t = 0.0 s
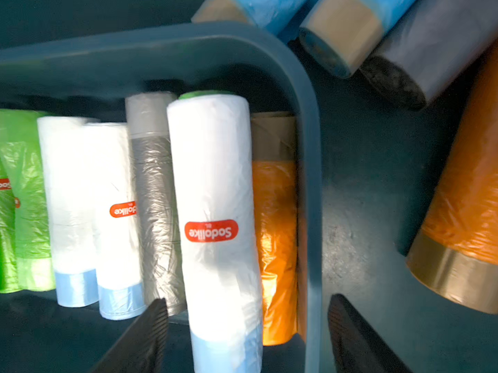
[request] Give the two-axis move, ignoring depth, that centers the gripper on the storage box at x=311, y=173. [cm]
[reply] 3.2 centimeters to the right and 4.1 centimeters up, roughly.
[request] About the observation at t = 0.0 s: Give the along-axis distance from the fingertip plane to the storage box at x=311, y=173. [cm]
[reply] Around 4.4 centimeters forward.
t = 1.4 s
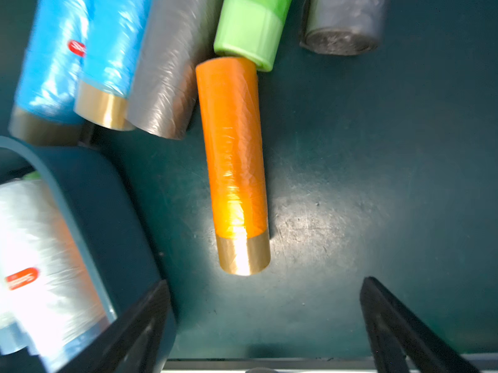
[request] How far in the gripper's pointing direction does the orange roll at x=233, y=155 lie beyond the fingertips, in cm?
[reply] The orange roll at x=233, y=155: 8.0 centimeters.
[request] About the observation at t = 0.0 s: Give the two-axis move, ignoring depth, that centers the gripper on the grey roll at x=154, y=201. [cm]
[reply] 6.6 centimeters to the left and 0.1 centimeters up, then it's aligned.
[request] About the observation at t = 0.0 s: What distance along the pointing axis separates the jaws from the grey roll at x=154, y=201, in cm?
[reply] The grey roll at x=154, y=201 is 8.5 centimeters ahead.
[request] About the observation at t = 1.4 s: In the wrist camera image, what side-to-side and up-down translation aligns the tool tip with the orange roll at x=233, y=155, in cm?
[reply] 2.2 centimeters to the left and 3.4 centimeters up to line up with the orange roll at x=233, y=155.
